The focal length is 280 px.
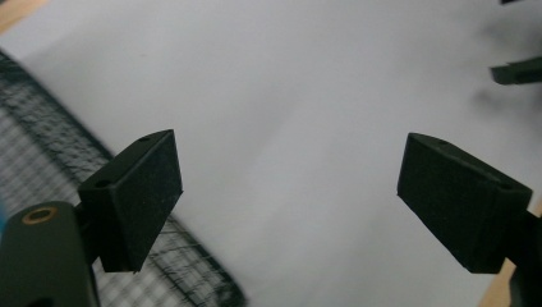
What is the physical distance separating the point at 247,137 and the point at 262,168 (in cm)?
3.2

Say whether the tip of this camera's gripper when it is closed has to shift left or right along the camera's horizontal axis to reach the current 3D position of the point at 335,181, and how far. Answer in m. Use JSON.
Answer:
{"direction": "right", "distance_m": 0.052}

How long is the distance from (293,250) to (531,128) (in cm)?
25.0

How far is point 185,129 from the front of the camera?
0.256 meters

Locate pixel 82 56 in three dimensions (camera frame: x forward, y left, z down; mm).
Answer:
(276, 189, -97)

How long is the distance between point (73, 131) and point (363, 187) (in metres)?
0.264

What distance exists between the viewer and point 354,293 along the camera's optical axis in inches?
8.66

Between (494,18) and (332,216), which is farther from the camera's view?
(494,18)

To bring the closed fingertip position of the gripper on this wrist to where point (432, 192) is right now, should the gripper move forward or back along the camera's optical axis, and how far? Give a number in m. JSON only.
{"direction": "back", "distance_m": 0.020}

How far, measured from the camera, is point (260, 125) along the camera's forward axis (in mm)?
259

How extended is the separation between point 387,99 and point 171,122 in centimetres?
20.6

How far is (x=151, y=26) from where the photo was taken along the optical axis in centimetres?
28.8

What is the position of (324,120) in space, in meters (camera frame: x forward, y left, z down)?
(0.260, -0.049, -0.031)

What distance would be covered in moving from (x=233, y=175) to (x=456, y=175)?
18.9 centimetres

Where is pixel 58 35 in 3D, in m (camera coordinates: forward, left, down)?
(0.283, 0.219, -0.122)

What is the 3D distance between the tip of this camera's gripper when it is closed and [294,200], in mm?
141

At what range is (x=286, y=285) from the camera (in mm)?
223

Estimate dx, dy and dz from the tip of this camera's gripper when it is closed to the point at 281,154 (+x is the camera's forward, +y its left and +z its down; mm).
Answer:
(144, -5, 5)

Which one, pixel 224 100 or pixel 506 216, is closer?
pixel 506 216

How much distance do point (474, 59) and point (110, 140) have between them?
0.365 m

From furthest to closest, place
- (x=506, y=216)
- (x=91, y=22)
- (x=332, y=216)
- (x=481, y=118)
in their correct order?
(x=91, y=22), (x=481, y=118), (x=332, y=216), (x=506, y=216)

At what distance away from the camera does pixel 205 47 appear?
11.08 inches

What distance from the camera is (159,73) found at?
27.2cm

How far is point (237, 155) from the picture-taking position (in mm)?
251

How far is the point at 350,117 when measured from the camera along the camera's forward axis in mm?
261

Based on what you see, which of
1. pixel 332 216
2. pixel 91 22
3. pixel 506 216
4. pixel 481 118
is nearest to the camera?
pixel 506 216

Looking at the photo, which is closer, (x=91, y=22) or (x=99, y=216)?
(x=99, y=216)
